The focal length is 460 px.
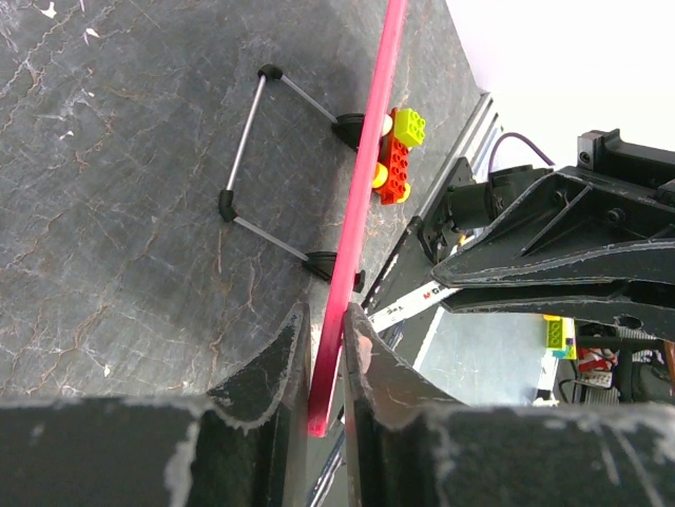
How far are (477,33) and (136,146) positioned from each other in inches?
25.47

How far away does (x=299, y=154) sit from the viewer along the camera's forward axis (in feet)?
1.438

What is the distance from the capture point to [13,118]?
0.259 meters

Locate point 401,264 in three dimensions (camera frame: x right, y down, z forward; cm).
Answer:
(7.8, 1.4, 56.2)

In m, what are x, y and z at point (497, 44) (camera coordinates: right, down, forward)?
(0.268, -0.350, 0.766)

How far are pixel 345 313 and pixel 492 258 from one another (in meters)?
0.107

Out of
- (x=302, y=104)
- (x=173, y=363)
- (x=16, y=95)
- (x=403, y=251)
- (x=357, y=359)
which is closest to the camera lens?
(x=357, y=359)

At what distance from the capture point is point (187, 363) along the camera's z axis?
13.03 inches

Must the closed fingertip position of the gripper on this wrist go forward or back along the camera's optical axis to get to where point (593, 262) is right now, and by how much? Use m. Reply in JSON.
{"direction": "forward", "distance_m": 0.035}

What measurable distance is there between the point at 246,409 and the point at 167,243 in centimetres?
27.9

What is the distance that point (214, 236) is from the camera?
35.8cm

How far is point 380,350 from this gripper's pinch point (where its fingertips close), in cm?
4.8

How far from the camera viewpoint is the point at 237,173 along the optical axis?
38.1cm

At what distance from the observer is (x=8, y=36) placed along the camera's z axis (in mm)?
260

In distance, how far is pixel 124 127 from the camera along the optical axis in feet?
1.013

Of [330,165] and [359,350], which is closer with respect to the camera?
[359,350]

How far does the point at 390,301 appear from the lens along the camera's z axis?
537 millimetres

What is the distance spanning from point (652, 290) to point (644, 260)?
20 mm

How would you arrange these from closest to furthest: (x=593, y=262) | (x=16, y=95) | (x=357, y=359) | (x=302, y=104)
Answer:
(x=357, y=359) → (x=593, y=262) → (x=16, y=95) → (x=302, y=104)

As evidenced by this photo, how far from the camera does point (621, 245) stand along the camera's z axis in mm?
178

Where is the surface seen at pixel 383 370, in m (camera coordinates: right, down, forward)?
(0.009, 0.023, 0.090)

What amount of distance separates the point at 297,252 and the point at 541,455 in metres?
0.397

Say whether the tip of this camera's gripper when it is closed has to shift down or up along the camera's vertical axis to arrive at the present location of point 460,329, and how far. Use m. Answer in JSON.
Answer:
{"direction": "down", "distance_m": 0.091}

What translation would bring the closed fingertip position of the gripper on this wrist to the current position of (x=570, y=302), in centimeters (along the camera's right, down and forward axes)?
(10.5, 0.2, 4.9)

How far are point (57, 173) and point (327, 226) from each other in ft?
0.819

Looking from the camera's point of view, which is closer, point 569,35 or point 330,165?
point 330,165

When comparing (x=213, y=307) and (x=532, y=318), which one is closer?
(x=213, y=307)
